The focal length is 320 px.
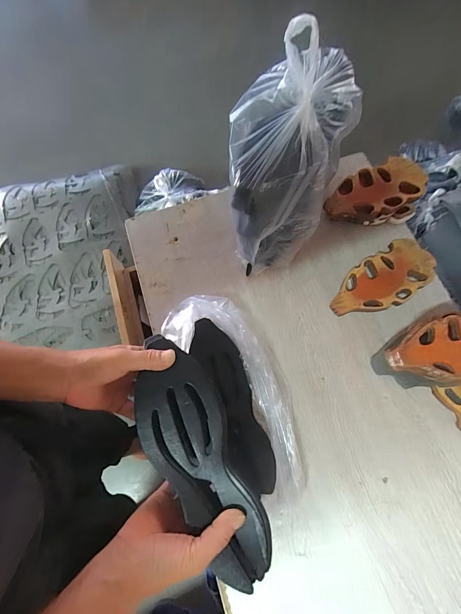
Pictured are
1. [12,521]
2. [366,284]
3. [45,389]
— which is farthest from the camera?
[366,284]

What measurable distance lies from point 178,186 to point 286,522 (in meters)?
1.22

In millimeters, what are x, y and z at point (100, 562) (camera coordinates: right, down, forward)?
(-129, 253, 315)

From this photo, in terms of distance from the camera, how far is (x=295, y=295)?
637 mm

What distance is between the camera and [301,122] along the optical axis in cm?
43.7

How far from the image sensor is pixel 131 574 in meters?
0.31

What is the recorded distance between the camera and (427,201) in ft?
4.02

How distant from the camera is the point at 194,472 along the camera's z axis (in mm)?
371

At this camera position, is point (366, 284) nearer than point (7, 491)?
No

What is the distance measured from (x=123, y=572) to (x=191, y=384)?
0.633 feet

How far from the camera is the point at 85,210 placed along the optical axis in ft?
4.33

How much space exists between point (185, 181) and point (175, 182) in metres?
0.05

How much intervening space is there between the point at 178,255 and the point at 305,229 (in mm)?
273

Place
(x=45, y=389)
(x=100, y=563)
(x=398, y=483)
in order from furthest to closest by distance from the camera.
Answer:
(x=398, y=483) → (x=45, y=389) → (x=100, y=563)

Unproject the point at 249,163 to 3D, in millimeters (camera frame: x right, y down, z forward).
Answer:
(26, -197, 435)

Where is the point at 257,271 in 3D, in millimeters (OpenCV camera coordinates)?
(56, -75, 663)

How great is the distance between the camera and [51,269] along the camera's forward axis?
1.24 m

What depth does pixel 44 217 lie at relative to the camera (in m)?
1.33

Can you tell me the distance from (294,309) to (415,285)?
0.781 ft

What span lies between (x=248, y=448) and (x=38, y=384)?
32.4 centimetres

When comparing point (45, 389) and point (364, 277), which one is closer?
point (45, 389)

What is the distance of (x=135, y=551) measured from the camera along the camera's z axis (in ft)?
1.06

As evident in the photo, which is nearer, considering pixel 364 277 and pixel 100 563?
pixel 100 563
